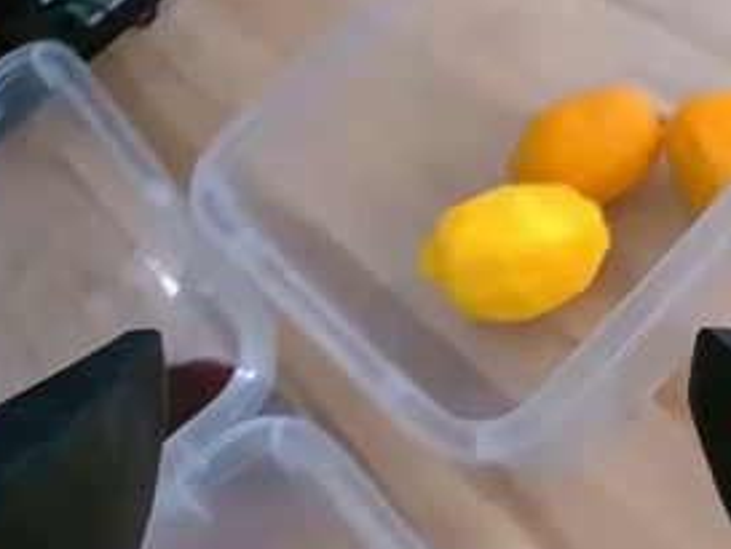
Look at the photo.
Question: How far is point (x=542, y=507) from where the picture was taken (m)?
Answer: 0.402 m

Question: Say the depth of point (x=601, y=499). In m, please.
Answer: 0.396 m

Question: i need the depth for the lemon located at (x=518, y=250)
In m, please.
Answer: 0.396 m

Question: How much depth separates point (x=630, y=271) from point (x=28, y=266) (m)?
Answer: 0.136 m

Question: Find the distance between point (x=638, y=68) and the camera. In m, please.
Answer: 0.494 m

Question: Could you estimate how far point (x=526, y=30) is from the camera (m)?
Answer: 0.533 m

